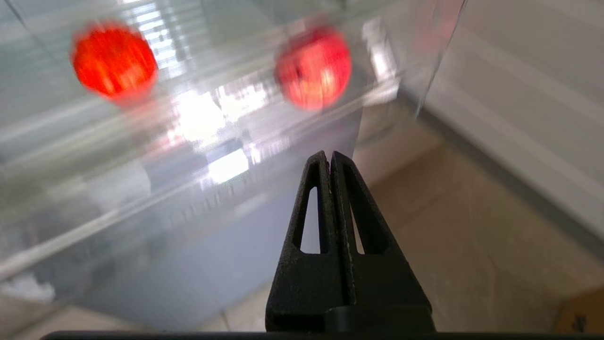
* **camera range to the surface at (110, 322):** 635 millimetres.
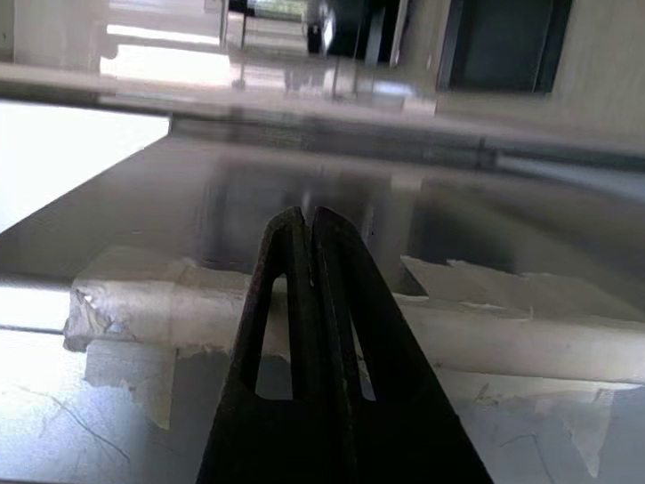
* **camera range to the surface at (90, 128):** 635 millimetres.
